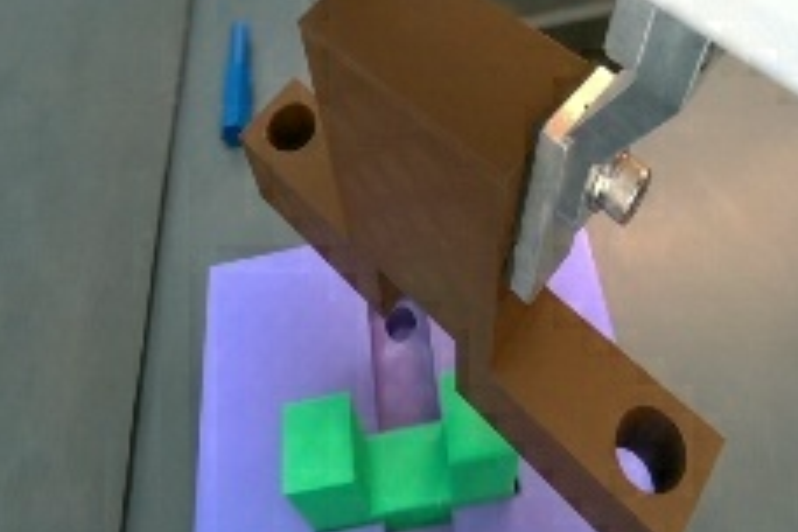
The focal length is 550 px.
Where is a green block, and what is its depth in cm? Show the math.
Position in the image: (323, 453)
Edge pixels: (320, 399), (329, 531)
Apparent size = √((329 − 320)² + (531 − 399)²) = 132 px
True size ≈ 5.8 cm
Distance from the camera = focal length × true size ÷ apparent size = 550 × 5.8 ÷ 132 = 24.2 cm
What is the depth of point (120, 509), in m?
0.338
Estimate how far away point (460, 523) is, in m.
0.269
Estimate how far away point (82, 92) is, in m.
0.414
